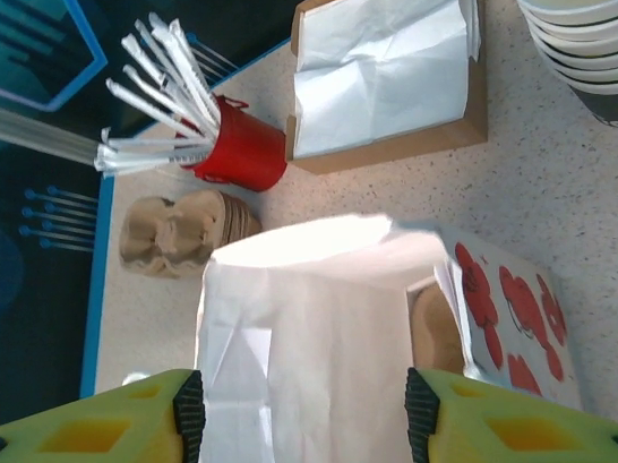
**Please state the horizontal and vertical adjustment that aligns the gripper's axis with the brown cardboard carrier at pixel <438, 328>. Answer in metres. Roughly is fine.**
right 0.12 m; down 0.17 m

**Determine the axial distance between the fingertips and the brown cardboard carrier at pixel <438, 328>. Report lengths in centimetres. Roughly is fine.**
23 cm

